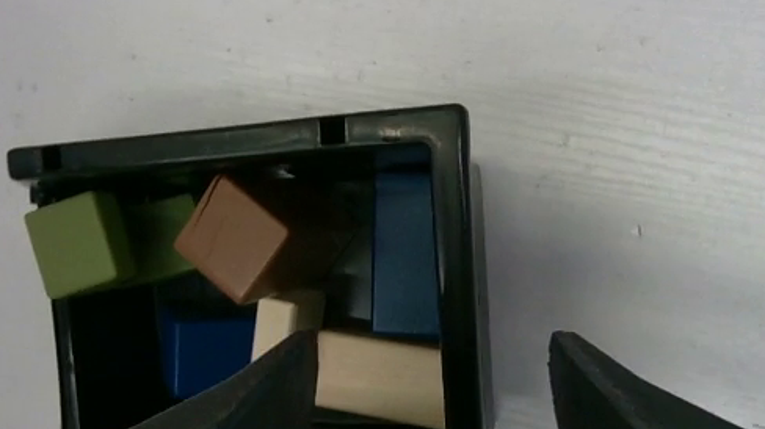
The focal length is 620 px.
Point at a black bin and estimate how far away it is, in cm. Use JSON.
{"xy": [113, 389], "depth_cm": 24.0}
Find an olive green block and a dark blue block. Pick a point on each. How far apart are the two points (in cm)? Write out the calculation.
Olive green block: pixel (79, 240), depth ≈ 20.3 cm
Dark blue block: pixel (406, 281), depth ≈ 20.3 cm
Difference in the image plane ≈ 11.0 cm
Depth difference = 20.3 − 20.3 = 0.0 cm
Straight-line distance = √(difference in the image plane² + depth difference²) = √(11.0² + 0.0²) = 11.0 cm
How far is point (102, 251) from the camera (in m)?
0.202
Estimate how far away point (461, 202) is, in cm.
15.0
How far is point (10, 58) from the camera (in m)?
0.277
